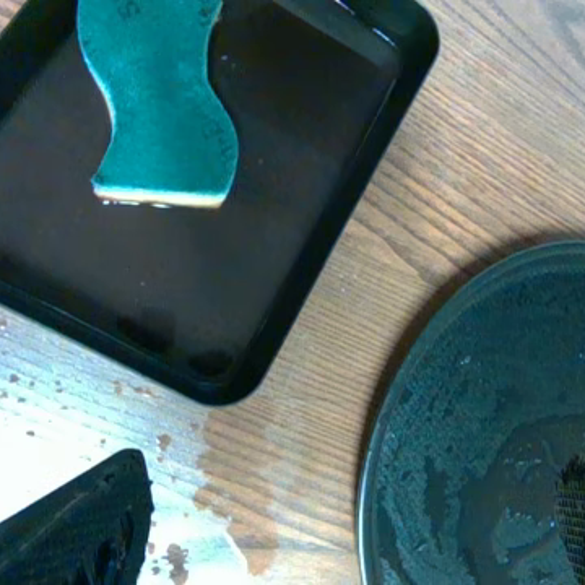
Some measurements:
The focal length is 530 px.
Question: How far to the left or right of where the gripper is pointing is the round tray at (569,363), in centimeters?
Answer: 16.1 cm to the right

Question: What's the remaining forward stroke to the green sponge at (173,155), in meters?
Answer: 0.207 m

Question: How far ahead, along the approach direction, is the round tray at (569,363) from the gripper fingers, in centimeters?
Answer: 26.1 cm

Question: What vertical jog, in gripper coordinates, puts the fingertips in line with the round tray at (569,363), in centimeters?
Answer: 14.8 cm down

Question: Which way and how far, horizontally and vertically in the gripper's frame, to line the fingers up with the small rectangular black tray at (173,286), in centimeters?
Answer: 10.2 cm to the left; 5.5 cm down

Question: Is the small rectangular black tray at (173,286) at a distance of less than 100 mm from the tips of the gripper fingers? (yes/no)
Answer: no

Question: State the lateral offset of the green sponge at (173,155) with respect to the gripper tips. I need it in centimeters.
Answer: 9.4 cm to the left

